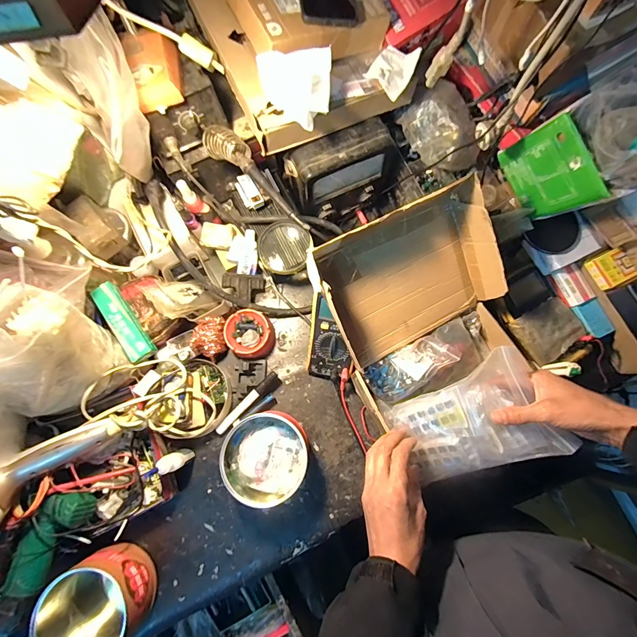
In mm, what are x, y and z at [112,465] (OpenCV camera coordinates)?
(-323, 230, 539)

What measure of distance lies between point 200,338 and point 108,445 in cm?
21.5

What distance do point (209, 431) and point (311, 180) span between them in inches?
17.48

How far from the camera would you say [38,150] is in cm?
38.1

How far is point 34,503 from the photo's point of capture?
0.47 metres

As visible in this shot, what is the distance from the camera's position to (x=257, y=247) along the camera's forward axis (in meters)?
0.61

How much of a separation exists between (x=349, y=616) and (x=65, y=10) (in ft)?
1.68

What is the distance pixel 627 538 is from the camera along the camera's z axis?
89.3 centimetres

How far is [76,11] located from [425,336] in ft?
1.72

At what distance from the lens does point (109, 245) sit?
21.56 inches

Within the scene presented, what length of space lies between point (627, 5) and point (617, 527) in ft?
3.73

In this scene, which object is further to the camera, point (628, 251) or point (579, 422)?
point (628, 251)

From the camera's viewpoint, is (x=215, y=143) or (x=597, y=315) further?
(x=597, y=315)

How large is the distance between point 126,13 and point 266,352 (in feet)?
1.72

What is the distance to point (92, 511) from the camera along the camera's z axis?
507 mm

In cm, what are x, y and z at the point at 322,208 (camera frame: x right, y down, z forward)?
(0.7, -19.8, 60.6)

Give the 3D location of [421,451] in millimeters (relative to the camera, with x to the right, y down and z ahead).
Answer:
(151, 193, 498)

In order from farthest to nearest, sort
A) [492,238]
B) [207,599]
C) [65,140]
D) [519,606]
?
[207,599] > [492,238] > [65,140] > [519,606]

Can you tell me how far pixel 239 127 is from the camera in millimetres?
582

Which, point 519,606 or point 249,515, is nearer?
point 519,606

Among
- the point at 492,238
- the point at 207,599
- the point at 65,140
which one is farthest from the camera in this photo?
the point at 207,599

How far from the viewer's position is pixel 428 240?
524mm

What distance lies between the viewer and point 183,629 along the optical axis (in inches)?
25.16
